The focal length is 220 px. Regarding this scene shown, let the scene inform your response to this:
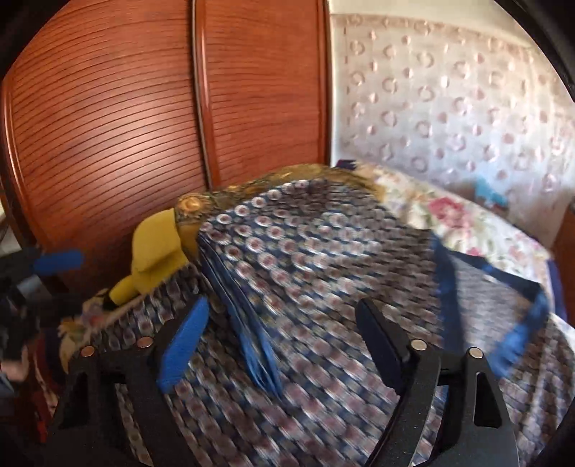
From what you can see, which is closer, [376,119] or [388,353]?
[388,353]

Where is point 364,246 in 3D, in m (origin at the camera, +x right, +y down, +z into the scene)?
(0.093, 0.010, 0.236)

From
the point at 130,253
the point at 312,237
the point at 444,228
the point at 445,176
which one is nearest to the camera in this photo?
the point at 312,237

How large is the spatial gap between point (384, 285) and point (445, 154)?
71.65 inches

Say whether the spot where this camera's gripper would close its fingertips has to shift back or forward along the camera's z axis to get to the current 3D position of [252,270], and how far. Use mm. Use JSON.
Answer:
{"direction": "forward", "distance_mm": 63}

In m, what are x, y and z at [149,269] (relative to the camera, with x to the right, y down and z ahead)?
(-0.258, 0.062, 0.372)

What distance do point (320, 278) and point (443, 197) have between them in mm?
1140

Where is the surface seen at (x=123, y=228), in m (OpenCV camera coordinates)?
(-0.509, -0.031, 0.573)

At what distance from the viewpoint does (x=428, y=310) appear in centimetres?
18.4

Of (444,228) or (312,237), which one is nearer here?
(312,237)

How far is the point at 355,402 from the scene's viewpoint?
5.13 inches

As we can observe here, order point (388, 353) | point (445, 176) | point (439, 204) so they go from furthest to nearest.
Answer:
point (445, 176) > point (439, 204) > point (388, 353)

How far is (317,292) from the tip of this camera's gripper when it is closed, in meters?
0.080

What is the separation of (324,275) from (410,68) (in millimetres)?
1952

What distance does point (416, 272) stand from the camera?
223mm

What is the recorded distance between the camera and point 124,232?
0.582m

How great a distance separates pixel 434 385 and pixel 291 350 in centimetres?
14.2

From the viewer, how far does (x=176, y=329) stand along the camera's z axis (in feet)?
0.256

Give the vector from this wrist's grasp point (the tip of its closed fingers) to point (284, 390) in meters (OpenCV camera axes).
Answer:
(0.001, 0.082, 0.013)

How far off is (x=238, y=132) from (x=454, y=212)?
1.029 meters

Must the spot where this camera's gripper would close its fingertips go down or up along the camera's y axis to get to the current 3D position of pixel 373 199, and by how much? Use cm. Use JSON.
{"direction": "up", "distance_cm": 9.0}

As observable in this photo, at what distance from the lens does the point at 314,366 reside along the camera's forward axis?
160 millimetres

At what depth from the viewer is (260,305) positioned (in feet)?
0.590

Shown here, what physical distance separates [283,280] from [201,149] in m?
0.657

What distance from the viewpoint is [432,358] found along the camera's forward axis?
0.191ft

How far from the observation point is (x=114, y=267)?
0.583 meters

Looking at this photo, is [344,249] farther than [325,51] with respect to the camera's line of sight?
No
